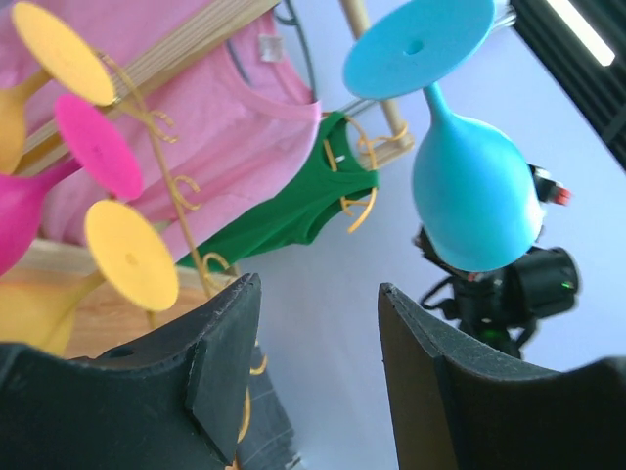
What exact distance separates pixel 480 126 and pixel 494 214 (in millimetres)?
55

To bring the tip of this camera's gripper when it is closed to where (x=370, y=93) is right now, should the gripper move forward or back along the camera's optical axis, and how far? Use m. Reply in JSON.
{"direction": "forward", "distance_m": 0.028}

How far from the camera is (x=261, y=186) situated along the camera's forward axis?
509mm

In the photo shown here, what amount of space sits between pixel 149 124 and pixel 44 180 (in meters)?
0.258

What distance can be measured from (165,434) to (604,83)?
3279mm

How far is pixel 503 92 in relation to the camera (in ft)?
2.883

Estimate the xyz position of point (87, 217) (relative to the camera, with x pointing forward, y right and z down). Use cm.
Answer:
(20.0, -12.2, -1.1)

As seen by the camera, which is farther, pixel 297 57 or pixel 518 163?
pixel 297 57

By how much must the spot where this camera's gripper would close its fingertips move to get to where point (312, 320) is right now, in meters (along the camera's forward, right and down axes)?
(0.797, -0.015, 0.184)

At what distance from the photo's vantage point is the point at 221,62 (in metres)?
0.469

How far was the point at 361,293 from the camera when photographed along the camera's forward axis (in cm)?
91.9

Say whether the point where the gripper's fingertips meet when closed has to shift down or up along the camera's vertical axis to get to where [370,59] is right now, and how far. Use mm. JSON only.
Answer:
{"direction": "up", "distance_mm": 107}

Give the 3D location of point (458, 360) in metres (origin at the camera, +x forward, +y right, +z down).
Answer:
(0.073, 0.027, 0.023)

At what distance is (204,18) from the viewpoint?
434mm

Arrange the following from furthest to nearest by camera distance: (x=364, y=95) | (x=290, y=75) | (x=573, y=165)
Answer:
(x=573, y=165) > (x=290, y=75) > (x=364, y=95)

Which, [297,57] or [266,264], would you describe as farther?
[266,264]

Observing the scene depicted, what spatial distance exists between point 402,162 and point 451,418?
2.998ft

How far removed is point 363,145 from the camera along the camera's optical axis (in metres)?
0.831

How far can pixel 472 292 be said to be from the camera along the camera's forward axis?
398 mm

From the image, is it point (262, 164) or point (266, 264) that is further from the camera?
point (266, 264)

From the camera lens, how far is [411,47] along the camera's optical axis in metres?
0.175

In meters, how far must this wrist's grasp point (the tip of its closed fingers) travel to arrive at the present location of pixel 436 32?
0.125

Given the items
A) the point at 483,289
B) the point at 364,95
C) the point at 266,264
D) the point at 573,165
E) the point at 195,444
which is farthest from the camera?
the point at 266,264

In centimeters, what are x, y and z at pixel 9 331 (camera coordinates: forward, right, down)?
(21.4, -17.5, 5.3)

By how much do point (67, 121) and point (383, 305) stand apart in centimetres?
21.3

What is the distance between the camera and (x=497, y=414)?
0.051m

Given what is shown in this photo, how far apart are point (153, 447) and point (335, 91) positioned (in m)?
0.960
